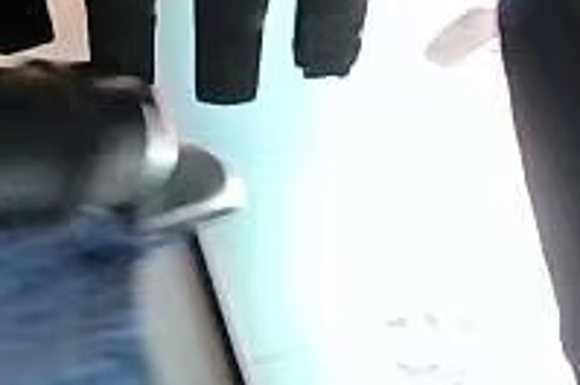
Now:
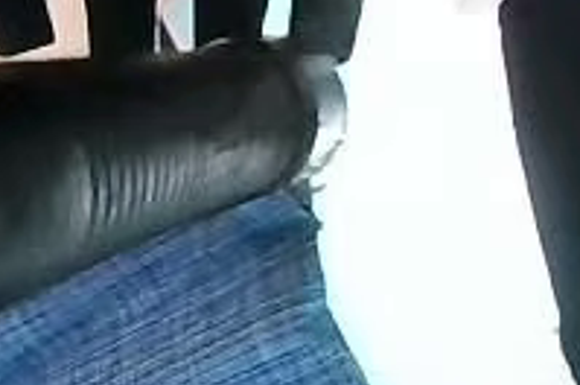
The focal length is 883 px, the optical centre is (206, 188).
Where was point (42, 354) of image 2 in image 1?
out of view
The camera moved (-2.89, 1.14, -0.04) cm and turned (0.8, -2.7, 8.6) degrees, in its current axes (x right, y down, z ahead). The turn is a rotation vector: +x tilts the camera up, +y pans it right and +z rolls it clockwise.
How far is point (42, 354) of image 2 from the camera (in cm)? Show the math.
Match in image 1: out of view, so can't triangulate
Depth ≈ 25.0 cm
